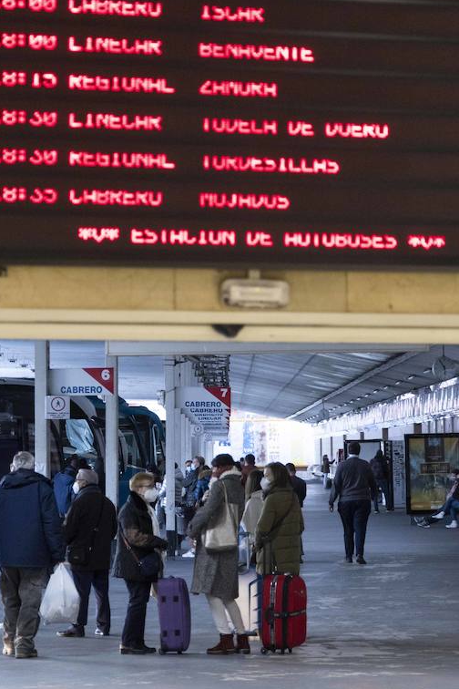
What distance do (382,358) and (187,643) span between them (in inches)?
970

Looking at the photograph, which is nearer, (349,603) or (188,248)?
(188,248)

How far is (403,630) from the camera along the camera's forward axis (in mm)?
17325

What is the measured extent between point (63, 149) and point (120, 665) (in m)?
8.85

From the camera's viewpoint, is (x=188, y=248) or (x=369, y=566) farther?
(x=369, y=566)

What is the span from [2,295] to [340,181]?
135 cm

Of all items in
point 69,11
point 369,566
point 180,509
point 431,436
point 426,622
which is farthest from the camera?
point 431,436

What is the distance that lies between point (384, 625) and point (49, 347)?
814 centimetres

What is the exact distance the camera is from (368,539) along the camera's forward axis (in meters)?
35.1

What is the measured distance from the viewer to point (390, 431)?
66671 mm

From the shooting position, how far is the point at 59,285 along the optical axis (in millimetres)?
6712

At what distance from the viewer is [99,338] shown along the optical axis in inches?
270

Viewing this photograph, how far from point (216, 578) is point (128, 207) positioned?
29.3 ft

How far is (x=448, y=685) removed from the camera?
43.5 ft

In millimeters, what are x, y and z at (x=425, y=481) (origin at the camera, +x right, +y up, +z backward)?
(4700, -3282, -42076)

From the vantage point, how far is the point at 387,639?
1645 cm

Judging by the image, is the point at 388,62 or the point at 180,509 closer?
the point at 388,62

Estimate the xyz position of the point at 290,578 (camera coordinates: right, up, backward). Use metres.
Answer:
(0.54, -2.05, -15.42)

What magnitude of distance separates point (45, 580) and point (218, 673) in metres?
1.93

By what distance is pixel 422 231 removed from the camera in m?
6.79

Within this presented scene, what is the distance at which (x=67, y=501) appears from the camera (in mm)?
21703

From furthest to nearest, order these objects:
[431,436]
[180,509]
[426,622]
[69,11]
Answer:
[431,436], [180,509], [426,622], [69,11]

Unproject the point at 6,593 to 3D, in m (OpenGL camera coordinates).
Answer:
(-1.91, -2.13, -15.02)
